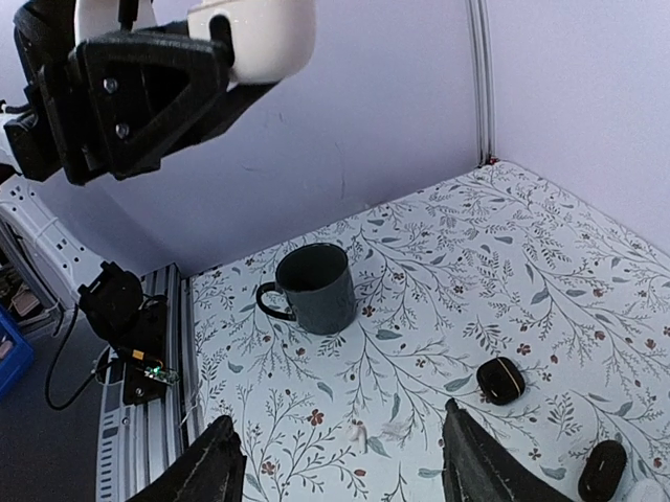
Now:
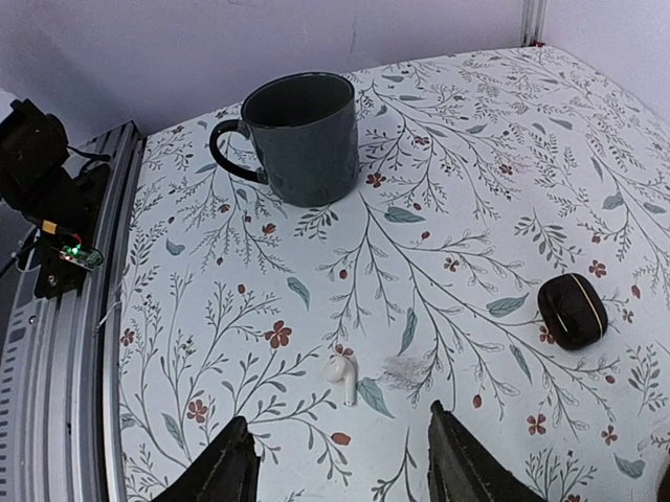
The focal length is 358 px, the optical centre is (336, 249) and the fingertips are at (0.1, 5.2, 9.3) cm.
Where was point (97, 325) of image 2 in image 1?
[181, 422]
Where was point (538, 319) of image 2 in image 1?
[478, 389]
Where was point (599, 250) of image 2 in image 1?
[525, 336]
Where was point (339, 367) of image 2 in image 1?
[354, 431]
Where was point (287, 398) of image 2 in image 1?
[325, 454]
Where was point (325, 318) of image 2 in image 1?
[343, 405]
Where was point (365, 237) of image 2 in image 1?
[364, 352]
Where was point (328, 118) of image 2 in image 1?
[334, 283]
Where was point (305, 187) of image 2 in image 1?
[322, 323]
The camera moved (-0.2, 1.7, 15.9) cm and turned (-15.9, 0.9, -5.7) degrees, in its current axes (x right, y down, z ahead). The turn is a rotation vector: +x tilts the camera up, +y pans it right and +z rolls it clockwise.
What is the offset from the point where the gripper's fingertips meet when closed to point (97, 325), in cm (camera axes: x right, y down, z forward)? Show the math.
Match in image 1: (181, 422)
Lens distortion: too large to triangulate
Estimated depth ≈ 25.9 cm
Right of the camera ≈ -20.8 cm
Down from the camera ≈ 6.7 cm
Offset = (right, down, depth) − fingertips = (-20.8, 6.7, 25.9) − (0.1, 5.2, 9.3) = (-20.9, 1.5, 16.6) cm
If I closed now, would that point be between the fingertips? no
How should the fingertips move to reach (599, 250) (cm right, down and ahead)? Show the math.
Match in image 1: (525, 336)
Lens distortion: too large to triangulate
Estimated depth ≈ 23.9 cm
Right of the camera ≈ 21.6 cm
Down from the camera ≈ 0.1 cm
Offset = (right, down, depth) − fingertips = (21.6, 0.1, 23.9) − (0.1, 5.2, 9.3) = (21.5, -5.1, 14.6) cm
If I closed now, would that point be between the fingertips? no
